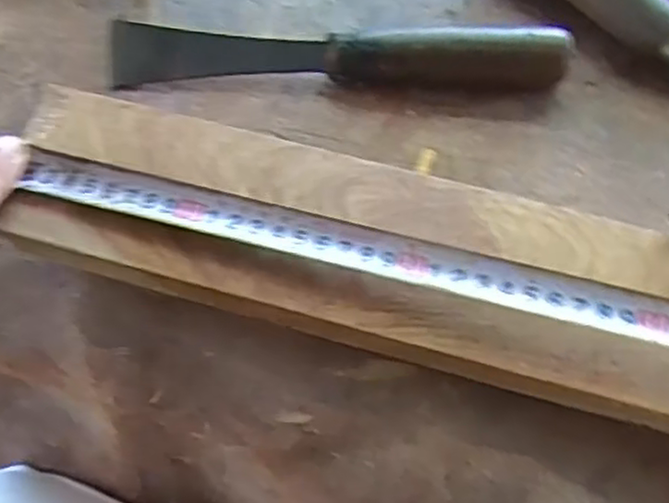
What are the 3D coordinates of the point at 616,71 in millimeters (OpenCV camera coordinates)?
(153, -97, 381)

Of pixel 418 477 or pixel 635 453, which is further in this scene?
pixel 418 477

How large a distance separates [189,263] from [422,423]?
136 millimetres

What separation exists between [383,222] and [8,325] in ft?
0.682

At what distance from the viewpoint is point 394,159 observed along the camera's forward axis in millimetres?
358

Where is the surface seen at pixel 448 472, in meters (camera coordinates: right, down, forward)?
(0.057, 0.110, 0.351)

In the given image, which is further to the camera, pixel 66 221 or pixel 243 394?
pixel 243 394

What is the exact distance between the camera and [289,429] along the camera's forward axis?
35.6 cm

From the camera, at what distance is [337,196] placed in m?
0.319

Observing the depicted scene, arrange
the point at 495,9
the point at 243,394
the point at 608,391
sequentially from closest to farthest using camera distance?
the point at 608,391 → the point at 243,394 → the point at 495,9

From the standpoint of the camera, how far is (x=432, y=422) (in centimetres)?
33.8

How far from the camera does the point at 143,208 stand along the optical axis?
1.027 ft

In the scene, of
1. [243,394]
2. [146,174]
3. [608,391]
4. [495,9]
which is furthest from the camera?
[495,9]

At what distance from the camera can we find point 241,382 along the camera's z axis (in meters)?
0.353

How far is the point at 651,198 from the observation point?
35.1 centimetres

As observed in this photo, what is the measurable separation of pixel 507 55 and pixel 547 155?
55 millimetres

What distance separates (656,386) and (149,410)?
24.5 centimetres

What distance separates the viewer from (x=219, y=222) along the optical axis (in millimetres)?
309

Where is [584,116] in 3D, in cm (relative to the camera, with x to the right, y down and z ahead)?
(13.2, -7.1, 37.3)

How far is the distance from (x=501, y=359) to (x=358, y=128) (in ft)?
0.466

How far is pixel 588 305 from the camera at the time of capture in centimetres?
28.8

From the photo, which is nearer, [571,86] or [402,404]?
[402,404]

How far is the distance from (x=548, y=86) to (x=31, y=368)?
31.5 centimetres
